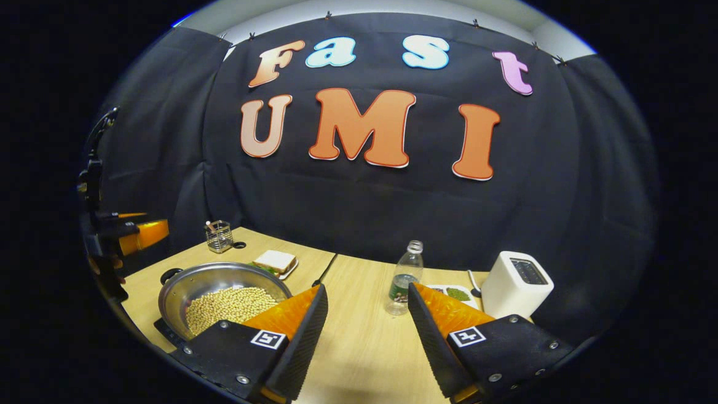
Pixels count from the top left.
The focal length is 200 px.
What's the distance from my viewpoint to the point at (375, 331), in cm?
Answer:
Estimated at 34 cm.
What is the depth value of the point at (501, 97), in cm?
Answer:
Estimated at 48 cm.
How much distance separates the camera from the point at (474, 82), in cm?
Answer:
Estimated at 49 cm.
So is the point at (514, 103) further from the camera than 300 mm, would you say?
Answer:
Yes
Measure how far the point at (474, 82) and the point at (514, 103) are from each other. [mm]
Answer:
Roughly 184 mm in a straight line.
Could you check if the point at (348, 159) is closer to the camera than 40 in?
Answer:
Yes
